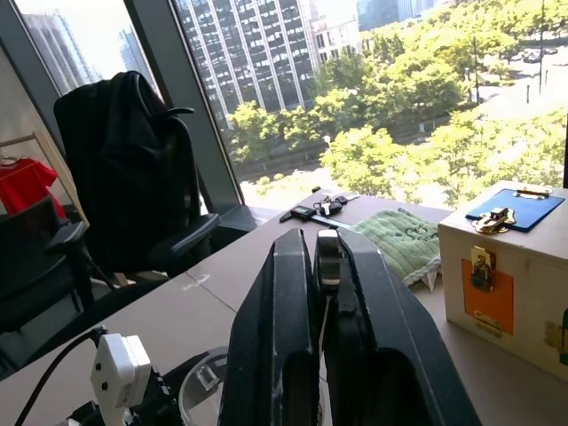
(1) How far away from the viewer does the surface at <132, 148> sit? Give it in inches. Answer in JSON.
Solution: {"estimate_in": 36.3}
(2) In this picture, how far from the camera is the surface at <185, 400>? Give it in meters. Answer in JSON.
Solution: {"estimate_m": 0.270}
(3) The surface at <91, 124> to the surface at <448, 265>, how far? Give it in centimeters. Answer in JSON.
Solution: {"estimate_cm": 93.2}
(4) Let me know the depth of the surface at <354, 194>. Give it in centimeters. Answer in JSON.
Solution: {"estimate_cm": 69.8}
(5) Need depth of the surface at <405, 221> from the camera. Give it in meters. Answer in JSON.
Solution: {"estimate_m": 0.518}
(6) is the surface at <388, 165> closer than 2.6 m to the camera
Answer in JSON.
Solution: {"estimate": true}
